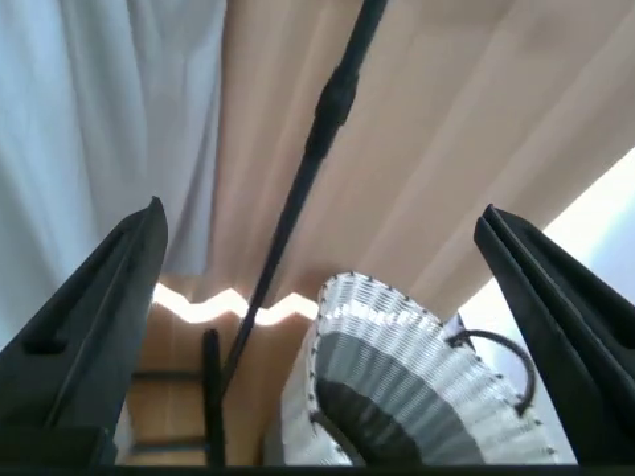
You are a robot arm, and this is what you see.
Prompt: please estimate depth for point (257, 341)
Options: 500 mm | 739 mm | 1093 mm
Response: 1093 mm

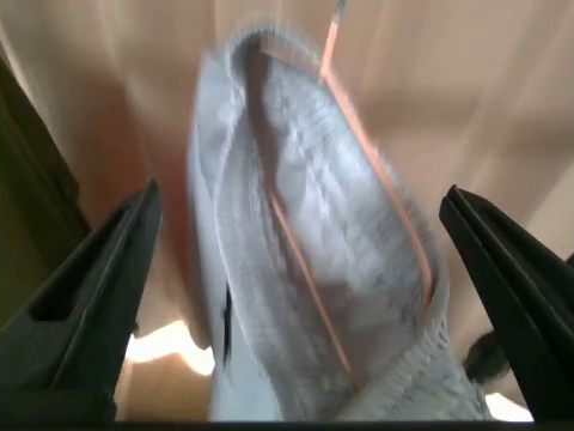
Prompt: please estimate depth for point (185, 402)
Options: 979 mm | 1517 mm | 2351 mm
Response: 979 mm

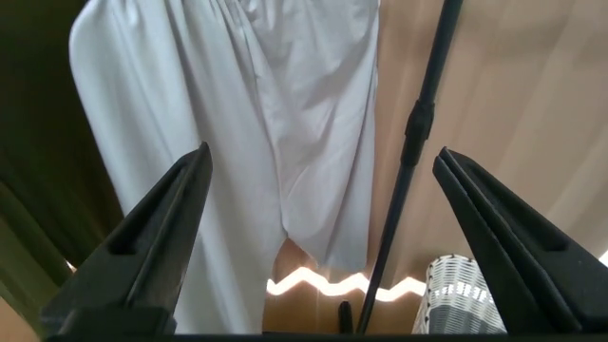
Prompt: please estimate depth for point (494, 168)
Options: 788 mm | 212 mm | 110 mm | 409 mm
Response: 788 mm

